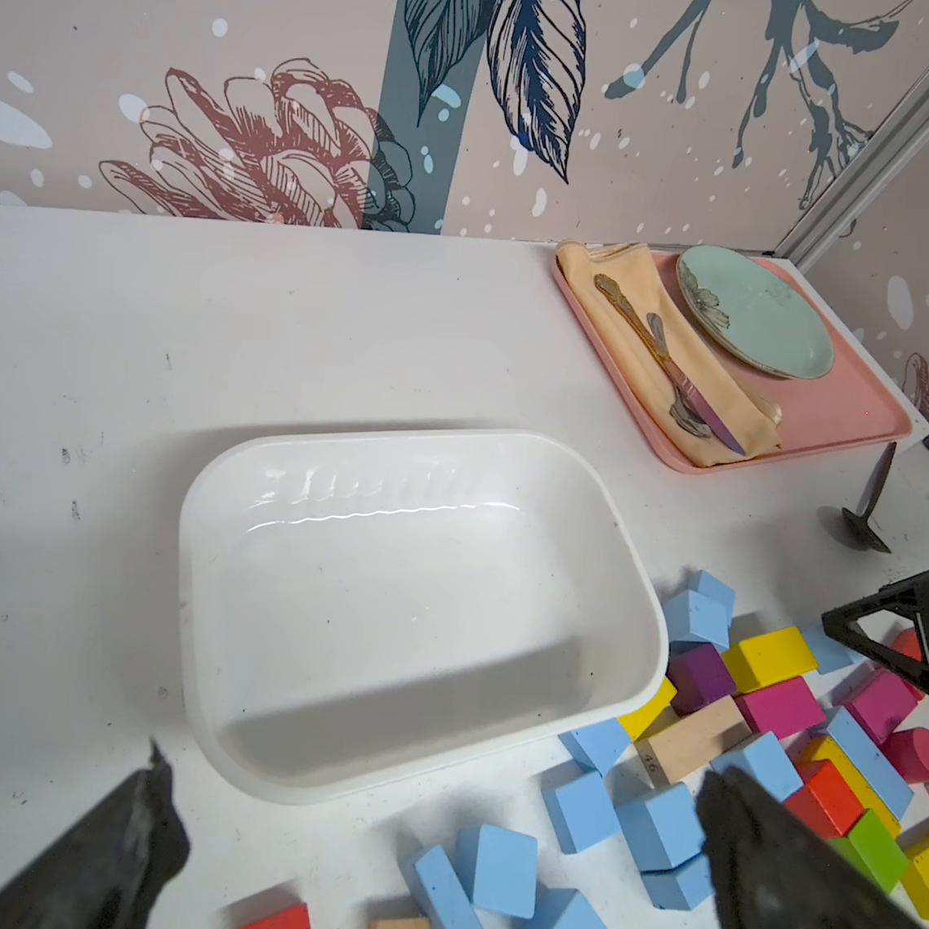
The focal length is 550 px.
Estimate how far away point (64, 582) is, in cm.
28.5
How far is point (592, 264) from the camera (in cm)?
58.3
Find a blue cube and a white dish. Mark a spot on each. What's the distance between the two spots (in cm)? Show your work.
Blue cube: at (494, 852), depth ≈ 25.2 cm
White dish: at (423, 610), depth ≈ 33.3 cm
Difference in the image plane ≈ 9.2 cm
Depth difference = 33.3 − 25.2 = 8.1 cm
Total distance = √(difference in the image plane² + depth difference²) = √(9.2² + 8.1²) = 12.3 cm
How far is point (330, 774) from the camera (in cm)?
27.4
